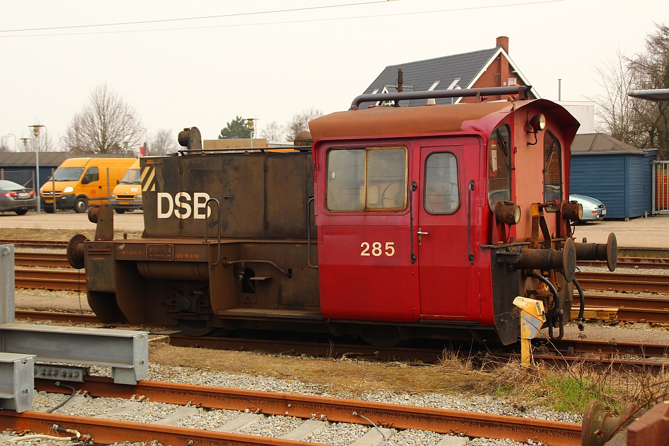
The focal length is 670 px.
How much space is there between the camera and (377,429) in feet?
17.2

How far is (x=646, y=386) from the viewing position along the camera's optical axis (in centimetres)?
516

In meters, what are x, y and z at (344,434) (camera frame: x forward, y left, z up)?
(5.17, -0.08, -1.63)

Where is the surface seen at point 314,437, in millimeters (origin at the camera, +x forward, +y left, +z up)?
(5121, 152, -1637)

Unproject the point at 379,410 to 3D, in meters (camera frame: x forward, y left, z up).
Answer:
(5.41, -0.37, -1.51)

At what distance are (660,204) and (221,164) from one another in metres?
24.4

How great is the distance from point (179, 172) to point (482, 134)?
4485 mm

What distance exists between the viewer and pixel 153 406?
5949 millimetres

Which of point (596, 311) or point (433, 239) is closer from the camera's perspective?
point (433, 239)

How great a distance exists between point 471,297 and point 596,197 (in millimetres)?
22121

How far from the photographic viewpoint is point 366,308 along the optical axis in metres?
7.19

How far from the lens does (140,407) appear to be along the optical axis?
19.5 feet

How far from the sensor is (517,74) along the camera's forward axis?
1652 inches

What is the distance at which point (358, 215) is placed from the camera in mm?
7105

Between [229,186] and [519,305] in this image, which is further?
[229,186]

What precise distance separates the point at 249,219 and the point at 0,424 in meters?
4.07

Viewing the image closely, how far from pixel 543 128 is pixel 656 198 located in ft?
76.2

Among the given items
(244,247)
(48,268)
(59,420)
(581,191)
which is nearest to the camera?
(59,420)

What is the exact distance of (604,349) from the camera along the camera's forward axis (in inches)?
305

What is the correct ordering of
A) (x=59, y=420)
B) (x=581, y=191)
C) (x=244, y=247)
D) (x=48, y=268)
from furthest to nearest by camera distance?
1. (x=581, y=191)
2. (x=48, y=268)
3. (x=244, y=247)
4. (x=59, y=420)

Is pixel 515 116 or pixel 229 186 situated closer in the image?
pixel 515 116

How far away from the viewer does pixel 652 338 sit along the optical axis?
8461mm

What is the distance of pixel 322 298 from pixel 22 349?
9.99 feet
